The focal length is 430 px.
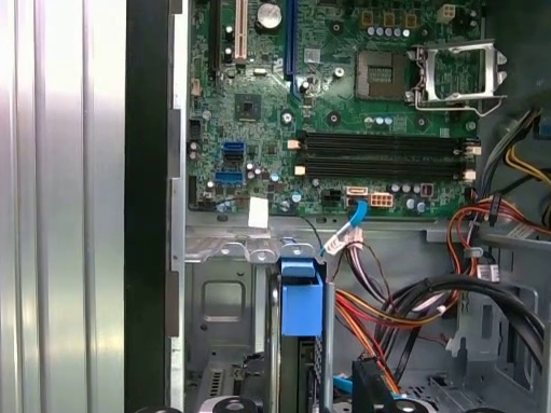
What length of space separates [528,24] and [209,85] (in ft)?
0.805

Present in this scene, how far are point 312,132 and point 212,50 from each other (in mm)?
104

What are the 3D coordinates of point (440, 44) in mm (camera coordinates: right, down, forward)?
(135, -132, 348)

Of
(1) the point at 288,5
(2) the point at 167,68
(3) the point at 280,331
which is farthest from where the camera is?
(1) the point at 288,5

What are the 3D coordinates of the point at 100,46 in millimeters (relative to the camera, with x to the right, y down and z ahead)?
(-147, -134, 363)

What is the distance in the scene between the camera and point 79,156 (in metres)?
0.364

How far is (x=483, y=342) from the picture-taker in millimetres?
322

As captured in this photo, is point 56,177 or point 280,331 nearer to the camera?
point 280,331

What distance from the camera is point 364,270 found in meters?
0.367

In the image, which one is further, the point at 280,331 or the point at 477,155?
the point at 477,155

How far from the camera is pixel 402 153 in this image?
13.94 inches

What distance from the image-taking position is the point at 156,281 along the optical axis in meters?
0.196

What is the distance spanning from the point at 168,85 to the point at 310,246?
10.2cm

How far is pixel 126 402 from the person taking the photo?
0.642ft

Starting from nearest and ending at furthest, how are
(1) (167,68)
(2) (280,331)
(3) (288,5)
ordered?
(1) (167,68) → (2) (280,331) → (3) (288,5)

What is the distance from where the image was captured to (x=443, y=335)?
1.239 feet

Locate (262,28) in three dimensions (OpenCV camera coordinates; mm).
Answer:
(-10, -144, 349)

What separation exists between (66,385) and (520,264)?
380 mm

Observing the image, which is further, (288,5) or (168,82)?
(288,5)

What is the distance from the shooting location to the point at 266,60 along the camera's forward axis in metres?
0.353

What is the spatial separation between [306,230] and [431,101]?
148 millimetres

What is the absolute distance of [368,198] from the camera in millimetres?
355

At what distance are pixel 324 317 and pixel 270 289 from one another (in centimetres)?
3.3
